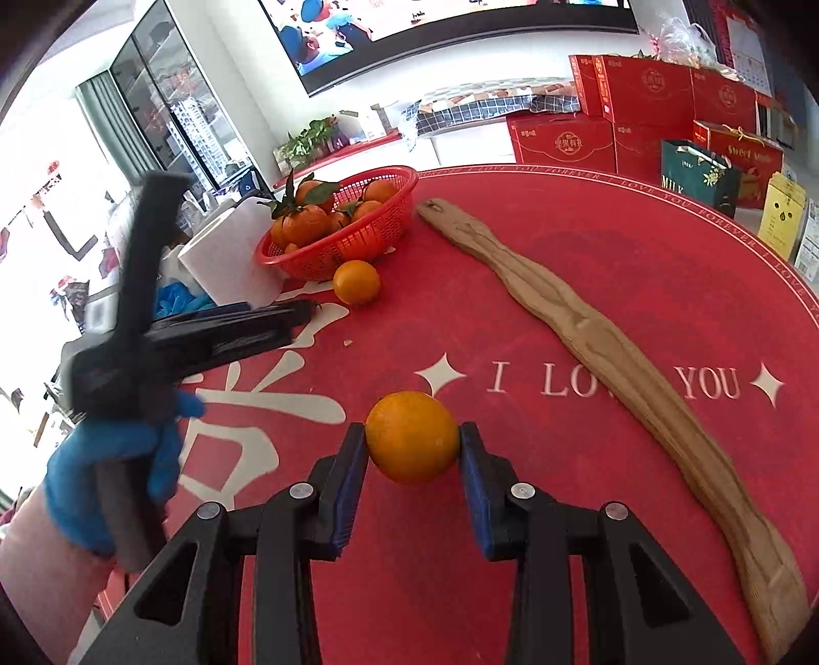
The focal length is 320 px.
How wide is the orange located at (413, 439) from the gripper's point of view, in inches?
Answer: 1.3
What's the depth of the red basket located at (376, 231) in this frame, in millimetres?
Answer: 237
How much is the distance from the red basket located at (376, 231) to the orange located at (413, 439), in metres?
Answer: 0.183
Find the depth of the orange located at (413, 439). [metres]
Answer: 0.104
